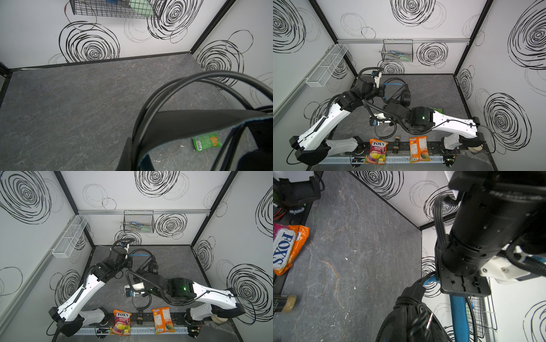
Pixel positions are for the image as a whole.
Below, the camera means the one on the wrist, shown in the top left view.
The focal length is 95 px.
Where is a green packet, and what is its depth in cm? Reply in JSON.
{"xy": [207, 142], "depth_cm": 41.4}
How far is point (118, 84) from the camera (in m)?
0.522
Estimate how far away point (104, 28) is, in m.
0.485
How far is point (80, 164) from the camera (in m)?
0.337
